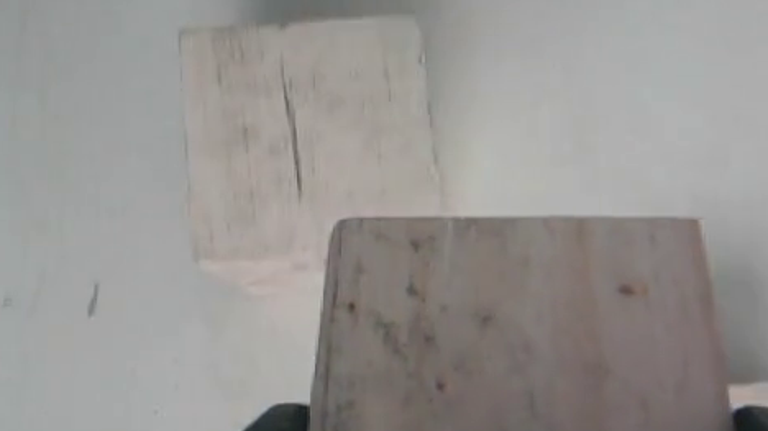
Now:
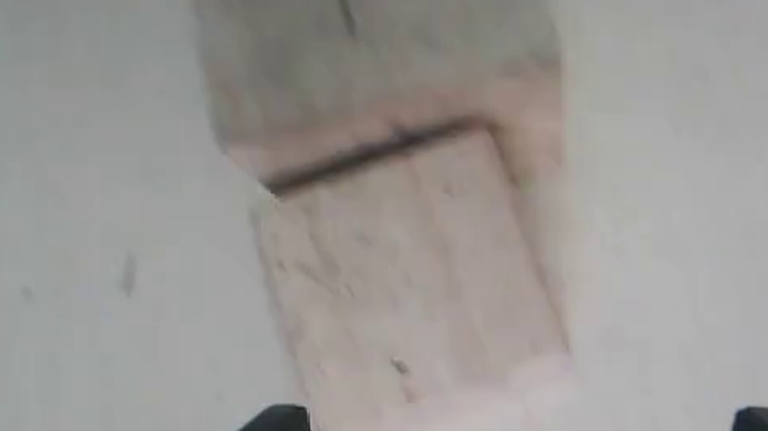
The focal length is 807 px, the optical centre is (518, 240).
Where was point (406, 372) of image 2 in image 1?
hidden
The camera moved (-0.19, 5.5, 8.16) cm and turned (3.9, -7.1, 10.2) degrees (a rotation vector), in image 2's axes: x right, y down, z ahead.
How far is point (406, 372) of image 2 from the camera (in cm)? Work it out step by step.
Match in image 1: hidden, so can't triangulate
Estimated depth ≈ 17.0 cm
